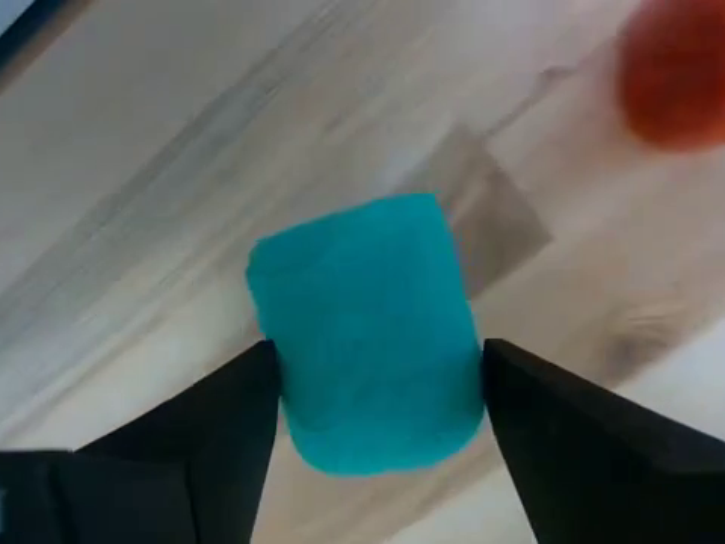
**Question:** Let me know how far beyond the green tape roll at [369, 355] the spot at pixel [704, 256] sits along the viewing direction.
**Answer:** Approximately 33 millimeters.

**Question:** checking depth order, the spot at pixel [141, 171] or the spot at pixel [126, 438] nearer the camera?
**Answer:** That would be the spot at pixel [126, 438].

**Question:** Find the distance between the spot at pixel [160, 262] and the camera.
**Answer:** 141 millimeters, roughly.

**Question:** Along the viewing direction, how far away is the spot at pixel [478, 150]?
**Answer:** Estimated at 134 millimeters.

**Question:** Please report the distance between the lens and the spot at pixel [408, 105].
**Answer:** That's 134 millimeters.

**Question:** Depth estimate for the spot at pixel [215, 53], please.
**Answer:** Looks like 135 millimeters.

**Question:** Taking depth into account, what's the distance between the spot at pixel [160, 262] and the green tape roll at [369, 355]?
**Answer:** It comes to 76 millimeters.

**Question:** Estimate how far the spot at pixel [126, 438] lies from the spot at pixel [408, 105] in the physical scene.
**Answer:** It's about 108 millimeters.

